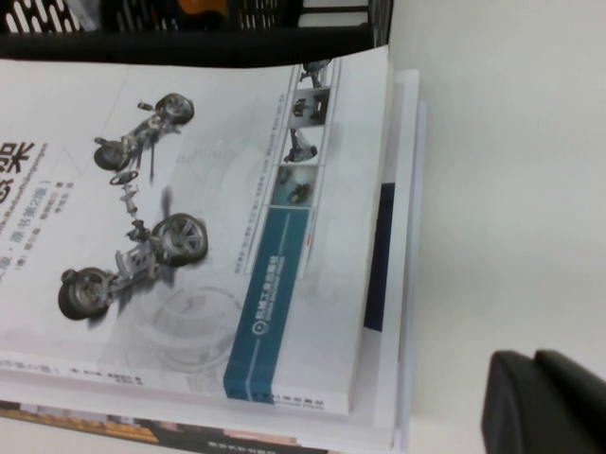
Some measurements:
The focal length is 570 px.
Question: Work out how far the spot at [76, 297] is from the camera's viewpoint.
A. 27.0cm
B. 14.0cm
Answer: A

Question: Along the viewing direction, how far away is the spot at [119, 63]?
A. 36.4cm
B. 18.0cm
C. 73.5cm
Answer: A

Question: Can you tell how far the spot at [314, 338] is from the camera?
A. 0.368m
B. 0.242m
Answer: B

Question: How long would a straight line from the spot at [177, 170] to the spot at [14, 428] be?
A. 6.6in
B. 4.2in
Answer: A

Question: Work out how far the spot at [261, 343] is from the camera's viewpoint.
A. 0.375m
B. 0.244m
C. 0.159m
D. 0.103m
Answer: B

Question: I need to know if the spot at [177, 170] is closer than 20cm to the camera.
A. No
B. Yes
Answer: A

